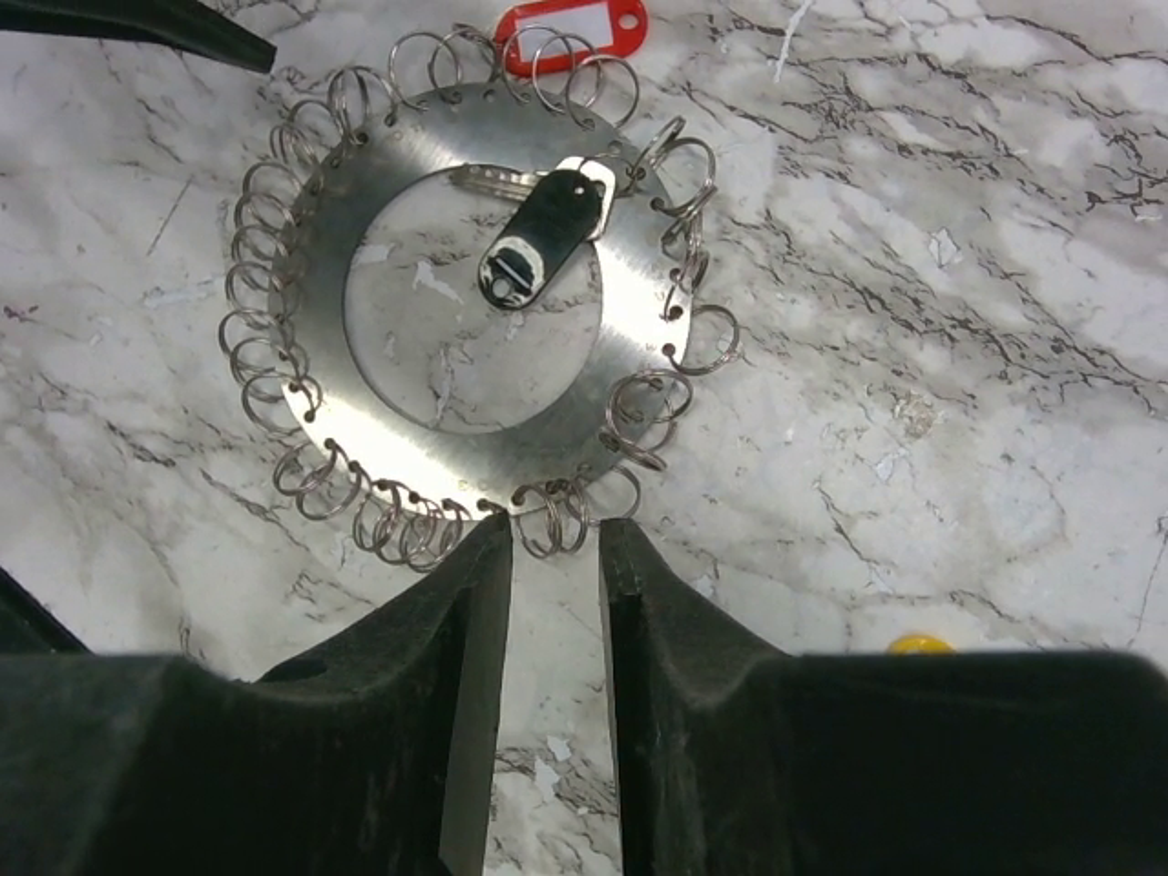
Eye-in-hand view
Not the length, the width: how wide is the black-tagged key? around 22 millimeters
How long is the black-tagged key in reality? around 49 millimeters
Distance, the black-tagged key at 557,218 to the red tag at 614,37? around 62 millimeters
